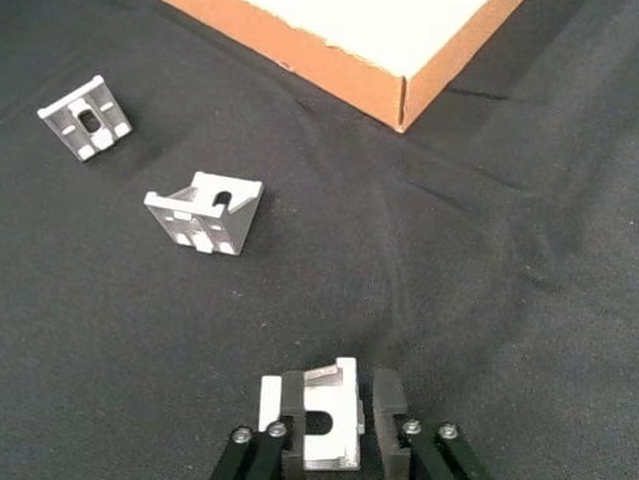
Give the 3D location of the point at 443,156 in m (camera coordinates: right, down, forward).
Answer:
(0.063, -0.043, 0.264)

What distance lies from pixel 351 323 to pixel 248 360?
0.048 metres

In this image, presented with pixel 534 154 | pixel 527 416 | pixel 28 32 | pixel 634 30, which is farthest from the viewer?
pixel 28 32

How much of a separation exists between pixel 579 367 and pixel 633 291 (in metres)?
0.044

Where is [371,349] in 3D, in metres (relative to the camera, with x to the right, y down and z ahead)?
(0.022, 0.047, 0.224)

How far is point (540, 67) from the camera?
28.4 centimetres

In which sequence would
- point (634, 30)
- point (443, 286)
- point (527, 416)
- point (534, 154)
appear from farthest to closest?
1. point (634, 30)
2. point (534, 154)
3. point (443, 286)
4. point (527, 416)

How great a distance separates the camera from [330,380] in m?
0.200

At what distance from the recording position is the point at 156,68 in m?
0.305

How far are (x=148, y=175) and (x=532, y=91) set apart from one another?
0.211 metres

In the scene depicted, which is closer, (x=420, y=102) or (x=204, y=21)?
(x=420, y=102)

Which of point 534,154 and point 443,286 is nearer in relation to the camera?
point 443,286

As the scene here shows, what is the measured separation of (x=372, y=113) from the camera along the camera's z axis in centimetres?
27.4

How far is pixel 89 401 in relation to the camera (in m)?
0.222

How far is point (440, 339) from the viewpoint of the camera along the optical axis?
22.4cm

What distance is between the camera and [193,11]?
317mm

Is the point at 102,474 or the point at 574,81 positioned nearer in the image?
the point at 102,474

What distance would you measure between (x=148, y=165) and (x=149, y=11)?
0.125 meters

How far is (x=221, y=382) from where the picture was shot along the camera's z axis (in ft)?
0.728

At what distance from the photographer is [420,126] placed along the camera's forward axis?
0.273m

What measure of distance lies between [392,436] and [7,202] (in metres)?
0.240

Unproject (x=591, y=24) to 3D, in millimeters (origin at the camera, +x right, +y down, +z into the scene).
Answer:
(157, -125, 296)

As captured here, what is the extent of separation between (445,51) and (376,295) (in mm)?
124
